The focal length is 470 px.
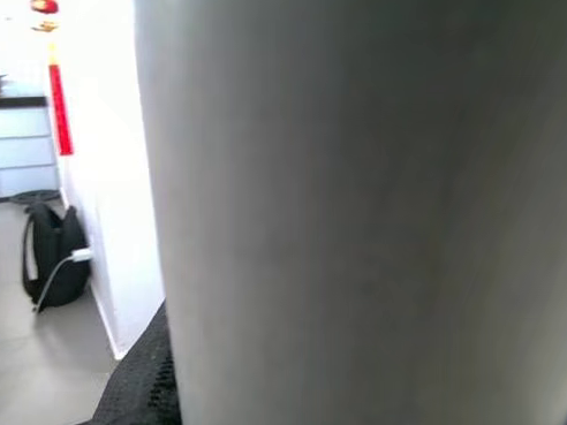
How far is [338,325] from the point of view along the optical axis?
0.05 metres

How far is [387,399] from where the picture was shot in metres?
0.05

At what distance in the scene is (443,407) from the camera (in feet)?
0.17

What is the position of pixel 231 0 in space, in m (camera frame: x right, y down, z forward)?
(-0.005, -0.020, 0.044)

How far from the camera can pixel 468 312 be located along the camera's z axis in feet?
0.16

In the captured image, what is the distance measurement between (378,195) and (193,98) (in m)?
0.02

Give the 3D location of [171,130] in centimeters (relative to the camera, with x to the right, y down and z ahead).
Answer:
(-1.3, -0.9, 5.3)

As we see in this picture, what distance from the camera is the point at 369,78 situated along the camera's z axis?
0.04 metres

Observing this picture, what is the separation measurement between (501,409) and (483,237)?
2.3 cm

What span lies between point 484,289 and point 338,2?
32 mm

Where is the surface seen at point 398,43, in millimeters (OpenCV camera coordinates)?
(10, -15, 42)

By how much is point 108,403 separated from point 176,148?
0.125 feet

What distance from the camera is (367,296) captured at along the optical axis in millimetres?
49

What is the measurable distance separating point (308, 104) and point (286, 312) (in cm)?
2.3

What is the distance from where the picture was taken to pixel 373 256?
0.05m

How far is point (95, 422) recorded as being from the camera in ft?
0.21

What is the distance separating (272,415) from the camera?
0.186ft

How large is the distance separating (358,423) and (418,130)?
0.113 feet
